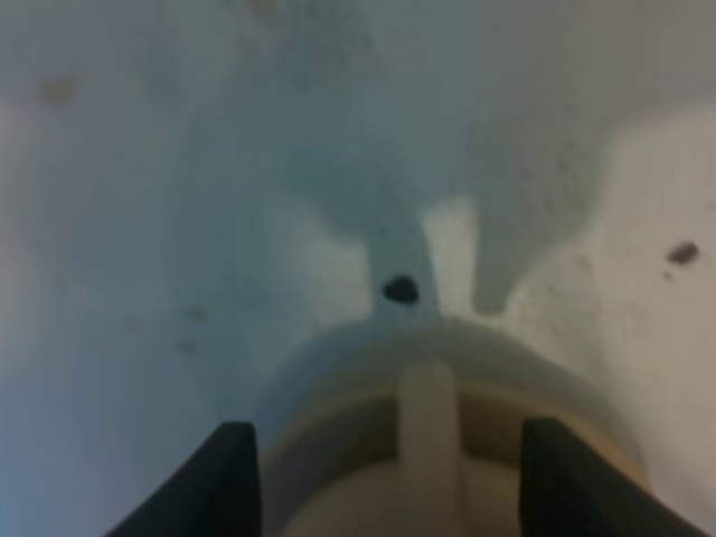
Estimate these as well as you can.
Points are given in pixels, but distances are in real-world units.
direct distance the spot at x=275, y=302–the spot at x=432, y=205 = 43 mm.
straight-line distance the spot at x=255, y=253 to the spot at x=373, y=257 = 26 mm.
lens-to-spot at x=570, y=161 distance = 132 mm.
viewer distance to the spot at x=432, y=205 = 139 mm.
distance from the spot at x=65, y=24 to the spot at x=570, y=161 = 101 mm.
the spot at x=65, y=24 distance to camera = 133 mm.
